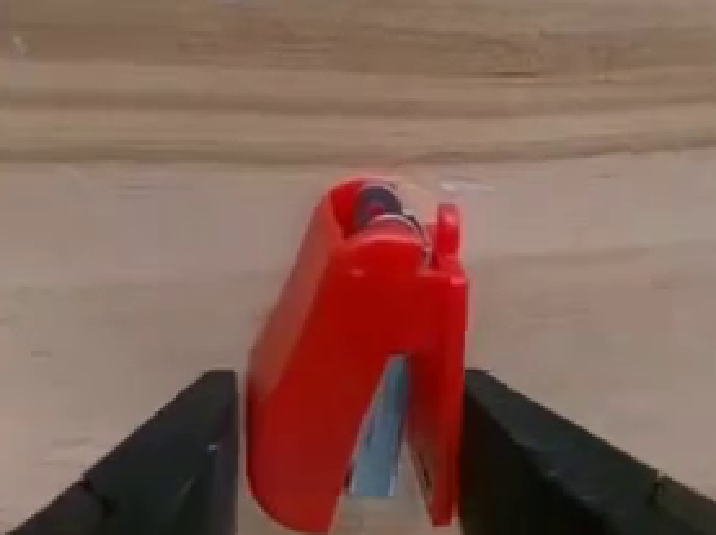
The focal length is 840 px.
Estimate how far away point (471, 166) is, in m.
0.099
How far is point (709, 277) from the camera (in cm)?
10.5
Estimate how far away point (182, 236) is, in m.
0.103
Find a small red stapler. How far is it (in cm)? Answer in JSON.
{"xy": [360, 394], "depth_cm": 9.8}
